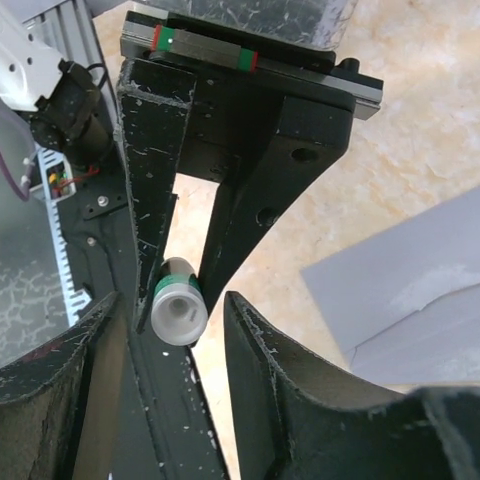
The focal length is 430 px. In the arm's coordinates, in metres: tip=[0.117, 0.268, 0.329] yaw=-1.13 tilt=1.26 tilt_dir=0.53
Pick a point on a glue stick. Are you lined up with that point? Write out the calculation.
Glue stick: at (178, 310)
Spot straight below the gripper: (174, 302)
Error right in the picture ≈ 0.001 m
Error up in the picture ≈ -0.002 m
Picture right, in the arm's axes = (cos(yaw), sin(yaw)) = (cos(-1.13), sin(-1.13)) = (0.427, -0.904)
Picture up, in the arm's axes = (-sin(yaw), cos(yaw)) = (0.904, 0.427)
Move = error right × picture right + error up × picture up = 0.001 × (0.427, -0.904) + (-0.002) × (0.904, 0.427) = (-0.001, -0.002) m
Target = tip + move = (0.117, 0.268) + (-0.001, -0.002) = (0.116, 0.266) m
Length of the move = √((-0.001)² + (-0.002)²) = 0.002 m
Lined up (within 0.02 m)? 0.002 < 0.02, so yes
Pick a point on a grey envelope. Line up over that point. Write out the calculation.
Grey envelope: at (449, 294)
Spot straight below the gripper: (174, 302)
Error right in the picture ≈ 0.181 m
Error up in the picture ≈ 0.073 m
Picture right, in the arm's axes = (cos(yaw), sin(yaw)) = (cos(-1.13), sin(-1.13)) = (0.427, -0.904)
Picture up, in the arm's axes = (-sin(yaw), cos(yaw)) = (0.904, 0.427)
Move = error right × picture right + error up × picture up = 0.181 × (0.427, -0.904) + 0.073 × (0.904, 0.427) = (0.143, -0.132) m
Target = tip + move = (0.117, 0.268) + (0.143, -0.132) = (0.260, 0.136) m
Length of the move = √(0.143² + (-0.132)²) = 0.195 m
Lined up to begin with (within 0.02 m)? 0.195 ≥ 0.02, so no
